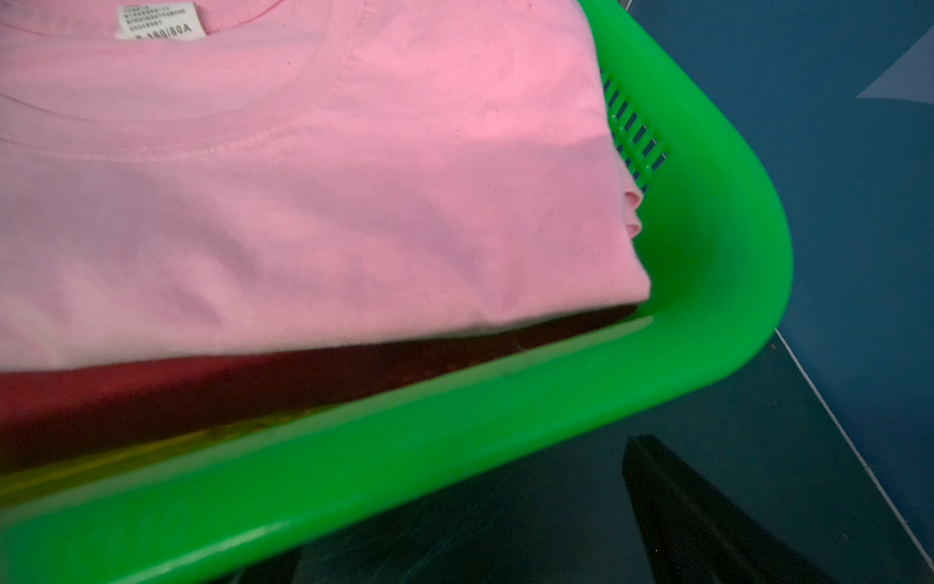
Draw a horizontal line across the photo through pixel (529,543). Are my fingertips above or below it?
above
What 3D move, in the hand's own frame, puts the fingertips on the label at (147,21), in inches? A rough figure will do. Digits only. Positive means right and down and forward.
-6, -5, 4
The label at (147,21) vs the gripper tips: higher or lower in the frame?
higher
